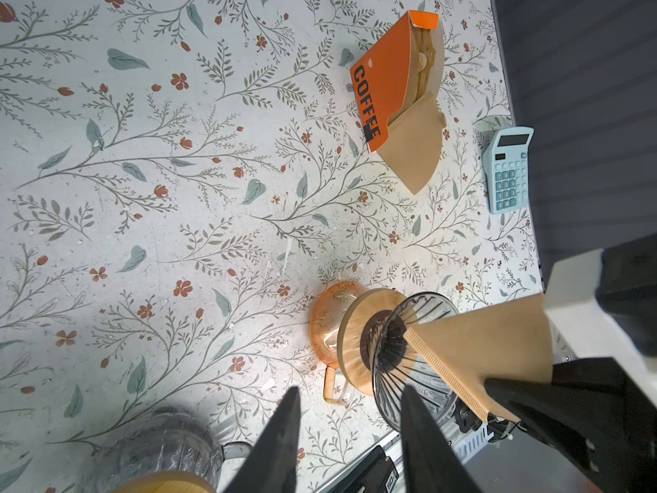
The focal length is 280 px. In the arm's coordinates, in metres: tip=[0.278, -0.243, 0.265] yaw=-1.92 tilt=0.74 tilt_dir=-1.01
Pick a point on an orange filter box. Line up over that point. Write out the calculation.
Orange filter box: pixel (398, 72)
Going straight down, the gripper lands at: (234, 312)
Offset right in the picture ≈ 0.158 m
Offset up in the picture ≈ 0.259 m
Picture right, in the arm's axes = (cos(yaw), sin(yaw)) = (cos(-1.92), sin(-1.92)) = (-0.342, -0.940)
Picture up, in the arm's axes = (-sin(yaw), cos(yaw)) = (0.940, -0.342)
Move = offset right × picture right + offset up × picture up = 0.158 × (-0.342, -0.940) + 0.259 × (0.940, -0.342) = (0.189, -0.237) m
Goal = tip + move = (0.278, -0.243) + (0.189, -0.237) = (0.467, -0.480) m
Length of the move = √(0.189² + (-0.237)²) = 0.303 m
Lined up before the move (within 0.02 m)? 0.303 ≥ 0.02, so no
